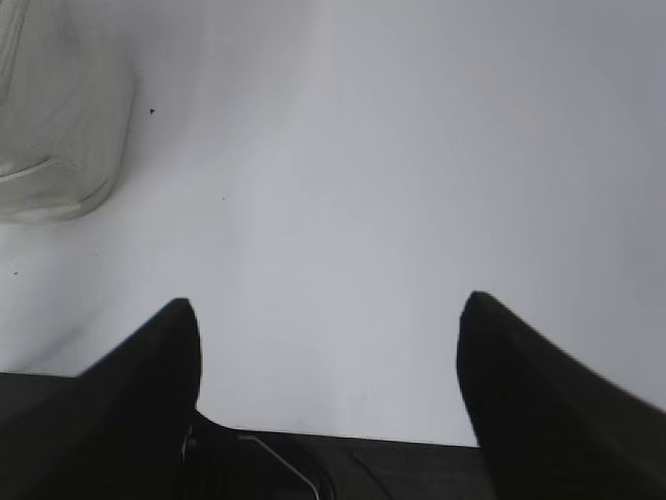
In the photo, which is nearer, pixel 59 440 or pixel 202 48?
pixel 59 440

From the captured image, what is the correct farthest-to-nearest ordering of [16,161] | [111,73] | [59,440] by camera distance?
1. [111,73]
2. [16,161]
3. [59,440]

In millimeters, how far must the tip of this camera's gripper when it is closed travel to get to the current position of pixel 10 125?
236

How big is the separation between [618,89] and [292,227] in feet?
0.857

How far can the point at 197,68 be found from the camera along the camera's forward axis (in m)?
0.402

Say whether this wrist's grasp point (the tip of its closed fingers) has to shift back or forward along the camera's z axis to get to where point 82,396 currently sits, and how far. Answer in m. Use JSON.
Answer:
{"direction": "back", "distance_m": 0.042}

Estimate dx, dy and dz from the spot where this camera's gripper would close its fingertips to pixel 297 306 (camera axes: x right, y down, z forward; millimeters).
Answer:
(-26, 28, 236)

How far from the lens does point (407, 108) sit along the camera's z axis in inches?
15.18

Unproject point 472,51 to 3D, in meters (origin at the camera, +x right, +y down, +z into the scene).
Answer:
(0.105, -0.137, 0.393)

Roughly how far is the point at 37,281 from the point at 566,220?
37.9 centimetres

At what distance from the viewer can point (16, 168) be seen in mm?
290

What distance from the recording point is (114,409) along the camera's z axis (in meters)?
0.078

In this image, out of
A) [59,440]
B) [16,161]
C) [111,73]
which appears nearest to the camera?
[59,440]

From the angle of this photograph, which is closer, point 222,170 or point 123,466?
point 123,466

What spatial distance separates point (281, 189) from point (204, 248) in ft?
0.231

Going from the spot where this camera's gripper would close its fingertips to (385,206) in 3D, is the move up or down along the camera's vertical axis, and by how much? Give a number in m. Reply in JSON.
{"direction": "up", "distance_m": 0.043}

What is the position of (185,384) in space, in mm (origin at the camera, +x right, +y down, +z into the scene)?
(-32, 33, 110)

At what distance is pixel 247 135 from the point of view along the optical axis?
0.388 m

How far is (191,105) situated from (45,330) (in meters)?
0.194

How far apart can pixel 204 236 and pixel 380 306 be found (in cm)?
13.6

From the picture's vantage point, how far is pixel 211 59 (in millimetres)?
403

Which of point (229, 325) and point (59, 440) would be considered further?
point (229, 325)

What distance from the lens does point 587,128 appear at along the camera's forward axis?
14.77 inches

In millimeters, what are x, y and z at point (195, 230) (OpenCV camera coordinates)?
(-102, 0, 373)

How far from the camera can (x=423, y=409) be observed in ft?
1.104

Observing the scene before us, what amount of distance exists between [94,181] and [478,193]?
0.892ft

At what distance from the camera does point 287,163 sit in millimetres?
381
